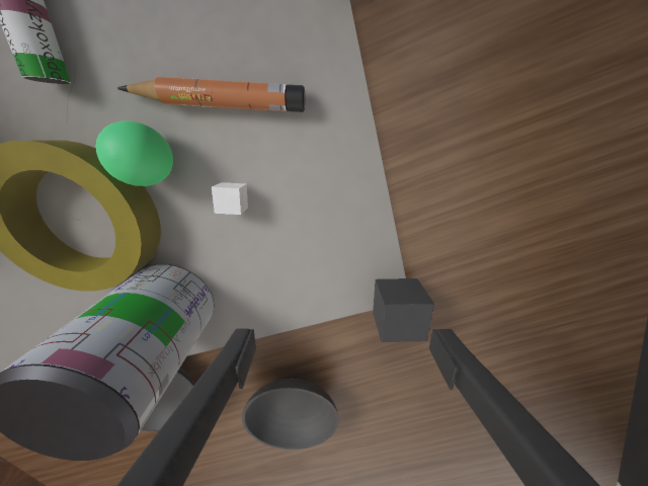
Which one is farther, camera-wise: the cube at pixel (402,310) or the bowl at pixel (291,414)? the bowl
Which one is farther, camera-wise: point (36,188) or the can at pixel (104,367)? point (36,188)
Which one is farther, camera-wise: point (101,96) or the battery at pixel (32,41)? point (101,96)
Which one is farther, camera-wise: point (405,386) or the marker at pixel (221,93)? point (405,386)
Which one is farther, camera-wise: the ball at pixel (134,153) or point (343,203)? point (343,203)
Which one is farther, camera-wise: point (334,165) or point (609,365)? point (609,365)
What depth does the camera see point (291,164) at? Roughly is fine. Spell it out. one hundred eighty-two millimetres
